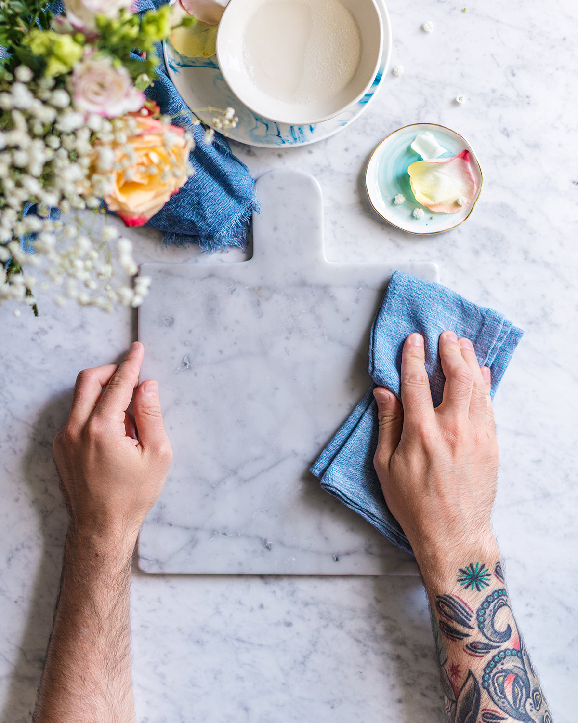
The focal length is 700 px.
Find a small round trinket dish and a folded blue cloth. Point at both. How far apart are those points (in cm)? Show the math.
Small round trinket dish: at (399, 185), depth ≈ 66.8 cm
Folded blue cloth: at (387, 368), depth ≈ 64.4 cm
Difference across the image ≈ 17.6 cm
Depth difference = 66.8 − 64.4 = 2.4 cm
Total distance = √(difference across the image² + depth difference²) = √(17.6² + 2.4²) = 17.8 cm
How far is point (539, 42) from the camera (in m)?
0.682
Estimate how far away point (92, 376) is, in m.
0.654
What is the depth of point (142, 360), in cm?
66.9
